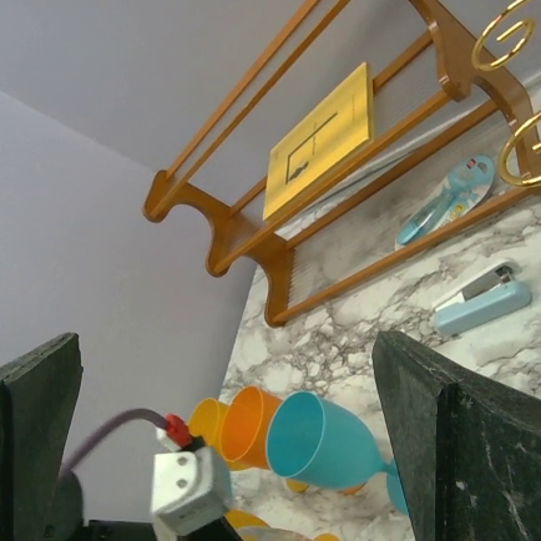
[request] Packing a shelf left to right in the order shown in the photo, does the gold curl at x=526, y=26 go in before or after the blue cup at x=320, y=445?
[reply] After.
[request] If this photo were flipped top-to-bottom, would the gold curl be to the right or left of the blue cup?
[reply] Right.
